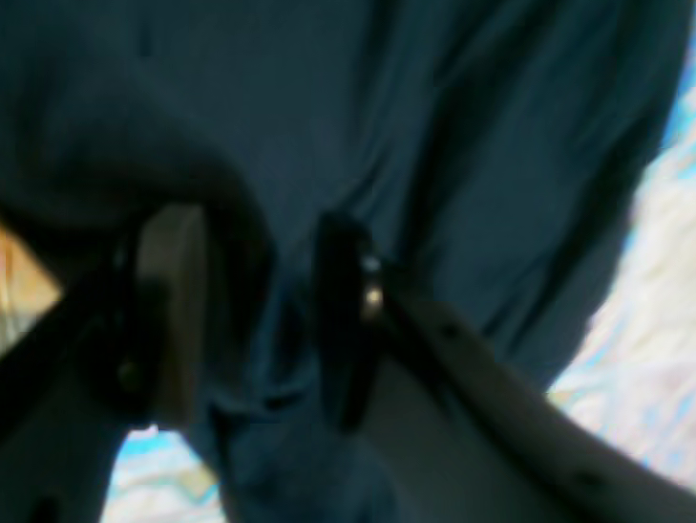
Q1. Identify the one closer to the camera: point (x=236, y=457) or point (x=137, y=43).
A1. point (x=137, y=43)

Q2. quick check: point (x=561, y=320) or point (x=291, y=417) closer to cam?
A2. point (x=291, y=417)

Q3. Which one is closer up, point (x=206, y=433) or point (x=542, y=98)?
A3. point (x=206, y=433)

